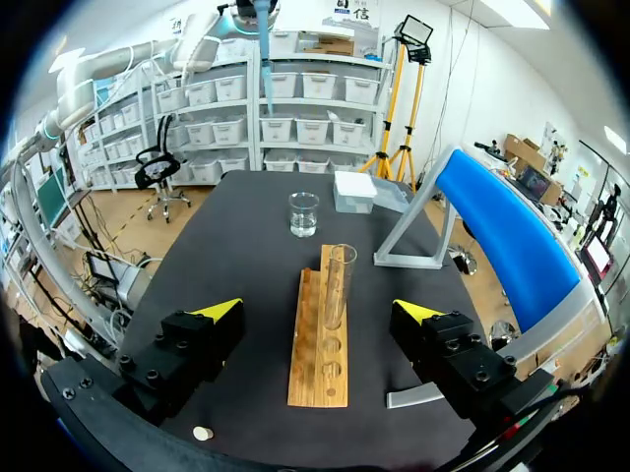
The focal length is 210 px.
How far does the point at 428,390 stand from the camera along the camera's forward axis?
0.203 metres

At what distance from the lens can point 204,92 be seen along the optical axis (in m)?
1.392

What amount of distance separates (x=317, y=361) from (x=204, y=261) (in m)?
0.323

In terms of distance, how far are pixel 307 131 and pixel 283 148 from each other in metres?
0.469

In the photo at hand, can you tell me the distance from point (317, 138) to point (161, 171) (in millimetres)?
1438

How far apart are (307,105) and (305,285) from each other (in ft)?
6.377

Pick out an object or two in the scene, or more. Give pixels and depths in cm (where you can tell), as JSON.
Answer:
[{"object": "rack", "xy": [320, 344], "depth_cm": 20.8}, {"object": "tube", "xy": [337, 285]}]

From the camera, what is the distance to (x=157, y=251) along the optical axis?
4.368 ft

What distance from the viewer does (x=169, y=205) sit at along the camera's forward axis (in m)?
1.818

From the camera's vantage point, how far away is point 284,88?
144.3 cm

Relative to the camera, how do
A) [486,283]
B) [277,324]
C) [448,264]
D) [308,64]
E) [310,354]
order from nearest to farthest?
[310,354]
[277,324]
[448,264]
[486,283]
[308,64]

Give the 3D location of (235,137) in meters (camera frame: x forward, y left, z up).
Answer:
(1.665, 0.763, 0.847)

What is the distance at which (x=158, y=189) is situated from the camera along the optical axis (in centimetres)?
196.6

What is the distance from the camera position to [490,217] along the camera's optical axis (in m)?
0.167

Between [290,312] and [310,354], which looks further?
[290,312]

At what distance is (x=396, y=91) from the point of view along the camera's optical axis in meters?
1.307

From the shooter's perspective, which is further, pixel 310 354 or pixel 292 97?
pixel 292 97

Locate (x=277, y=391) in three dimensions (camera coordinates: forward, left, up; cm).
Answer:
(22.0, 5.8, -22.6)
